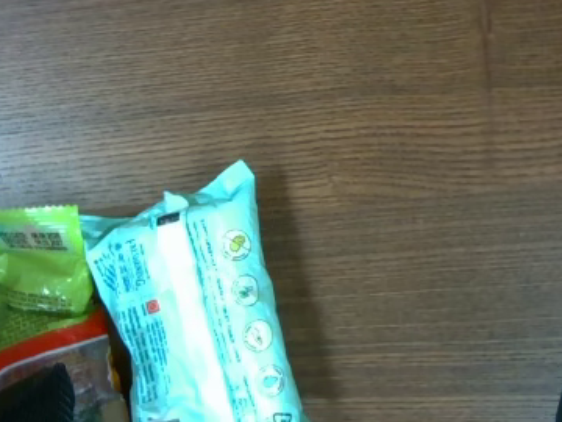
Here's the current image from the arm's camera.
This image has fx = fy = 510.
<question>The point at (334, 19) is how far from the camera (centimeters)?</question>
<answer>23.4</answer>
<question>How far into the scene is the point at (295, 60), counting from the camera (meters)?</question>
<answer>0.236</answer>
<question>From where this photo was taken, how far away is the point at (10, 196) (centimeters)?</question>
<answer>24.8</answer>
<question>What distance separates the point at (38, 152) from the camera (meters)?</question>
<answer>0.247</answer>
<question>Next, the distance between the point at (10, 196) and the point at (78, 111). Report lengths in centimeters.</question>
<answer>5.2</answer>
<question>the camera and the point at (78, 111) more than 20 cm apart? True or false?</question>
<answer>True.</answer>
